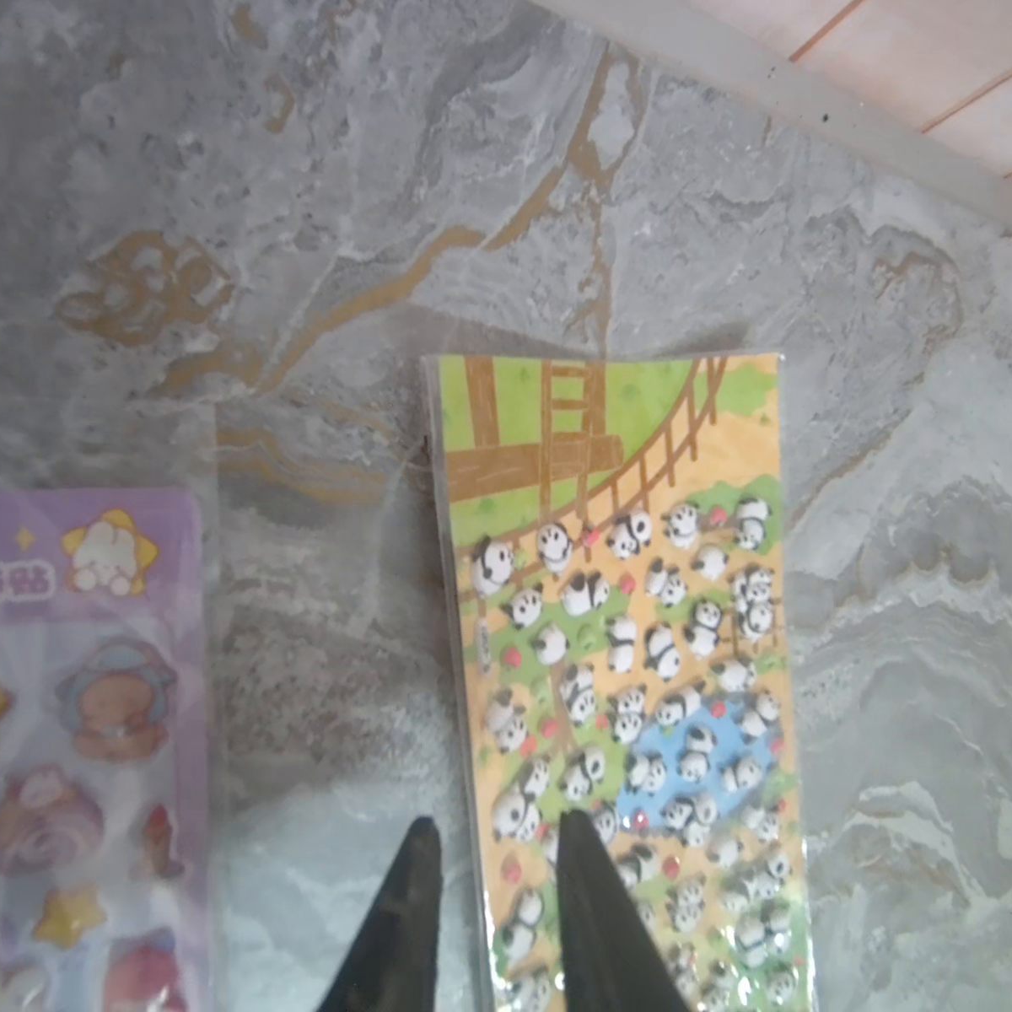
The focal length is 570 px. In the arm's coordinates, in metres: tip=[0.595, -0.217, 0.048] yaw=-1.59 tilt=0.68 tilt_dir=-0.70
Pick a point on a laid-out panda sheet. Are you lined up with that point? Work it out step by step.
Laid-out panda sheet: at (625, 656)
Going straight down, the gripper lands at: (449, 786)
Error right in the image ≈ 0.044 m
Error up in the image ≈ 0.021 m
Image right, in the arm's axes = (cos(yaw), sin(yaw)) = (cos(-1.59), sin(-1.59)) = (-0.019, -1.000)
Image up, in the arm's axes = (-sin(yaw), cos(yaw)) = (1.000, -0.019)
Move = error right × image right + error up × image up = 0.044 × (-0.019, -1.000) + 0.021 × (1.000, -0.019) = (0.020, -0.044) m
New position = tip + move = (0.595, -0.217) + (0.020, -0.044) = (0.615, -0.261) m
Distance to move = √(0.020² + (-0.044)²) = 0.048 m
Lined up (within 0.02 m)? 0.048 ≥ 0.02, so no
